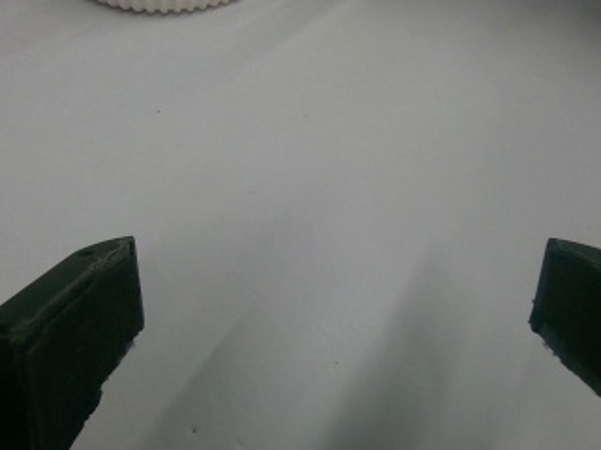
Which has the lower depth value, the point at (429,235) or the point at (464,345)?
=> the point at (464,345)
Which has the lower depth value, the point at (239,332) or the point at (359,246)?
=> the point at (239,332)
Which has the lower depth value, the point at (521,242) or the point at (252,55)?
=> the point at (521,242)
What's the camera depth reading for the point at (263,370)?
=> about 0.123m
